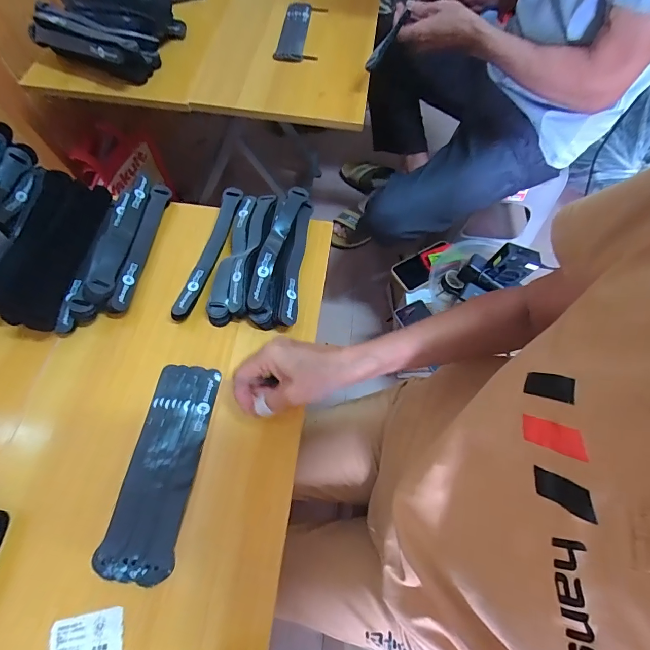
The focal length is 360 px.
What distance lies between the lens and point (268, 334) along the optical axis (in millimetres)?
441

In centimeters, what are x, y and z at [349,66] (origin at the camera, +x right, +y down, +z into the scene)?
(5.8, -60.9, 86.0)

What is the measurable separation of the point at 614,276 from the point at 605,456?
0.105 m

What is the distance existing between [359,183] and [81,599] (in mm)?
1161

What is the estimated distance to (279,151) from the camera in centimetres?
117.4

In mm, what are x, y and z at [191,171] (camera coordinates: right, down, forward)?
(-463, -532, 1264)

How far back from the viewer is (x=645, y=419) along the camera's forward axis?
16.4 cm

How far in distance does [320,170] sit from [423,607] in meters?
1.197

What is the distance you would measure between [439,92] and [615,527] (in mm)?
964

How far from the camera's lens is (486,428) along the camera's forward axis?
0.830ft

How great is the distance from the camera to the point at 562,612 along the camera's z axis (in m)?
0.182

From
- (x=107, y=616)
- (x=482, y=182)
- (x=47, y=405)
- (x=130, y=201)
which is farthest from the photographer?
(x=482, y=182)

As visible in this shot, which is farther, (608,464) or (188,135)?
(188,135)

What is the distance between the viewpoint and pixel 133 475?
0.368 meters

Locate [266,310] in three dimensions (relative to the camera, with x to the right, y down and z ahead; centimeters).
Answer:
(-6.8, -1.7, 42.6)

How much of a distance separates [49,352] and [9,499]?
15.6cm

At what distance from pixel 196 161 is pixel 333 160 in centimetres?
46.7

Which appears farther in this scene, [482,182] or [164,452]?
[482,182]

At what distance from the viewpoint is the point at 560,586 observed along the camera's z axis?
0.605 feet

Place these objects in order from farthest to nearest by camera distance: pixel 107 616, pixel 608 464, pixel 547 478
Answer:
pixel 107 616 → pixel 547 478 → pixel 608 464

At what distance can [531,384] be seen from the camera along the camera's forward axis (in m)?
0.230

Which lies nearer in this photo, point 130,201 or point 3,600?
point 3,600

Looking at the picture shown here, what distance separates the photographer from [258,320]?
0.431m
